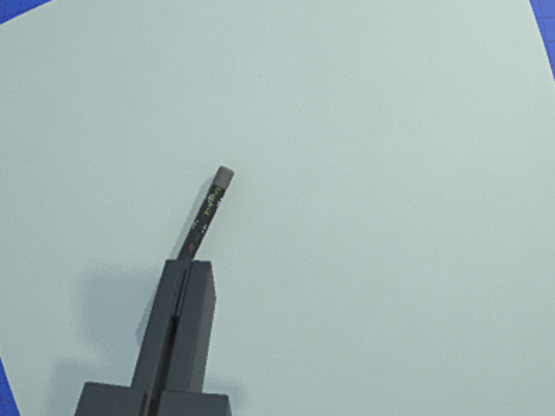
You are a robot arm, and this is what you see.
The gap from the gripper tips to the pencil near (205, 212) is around 8 centimeters.
